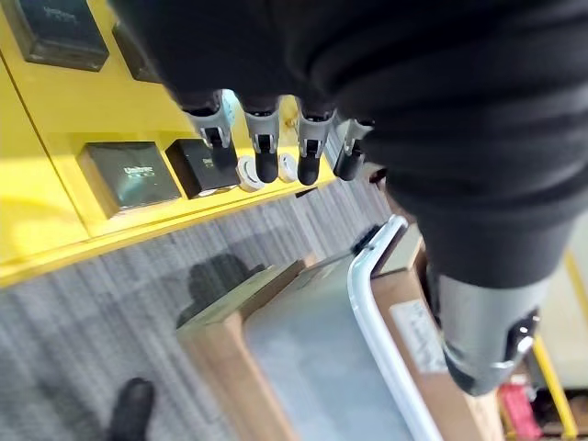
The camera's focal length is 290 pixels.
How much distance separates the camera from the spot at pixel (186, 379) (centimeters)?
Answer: 62.9
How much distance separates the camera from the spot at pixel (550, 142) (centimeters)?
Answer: 6.0
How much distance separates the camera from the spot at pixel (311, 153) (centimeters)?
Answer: 19.0
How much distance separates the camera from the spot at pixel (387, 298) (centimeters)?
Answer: 39.9
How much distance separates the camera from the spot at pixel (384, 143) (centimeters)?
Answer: 7.3
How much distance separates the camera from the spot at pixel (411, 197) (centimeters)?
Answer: 8.2
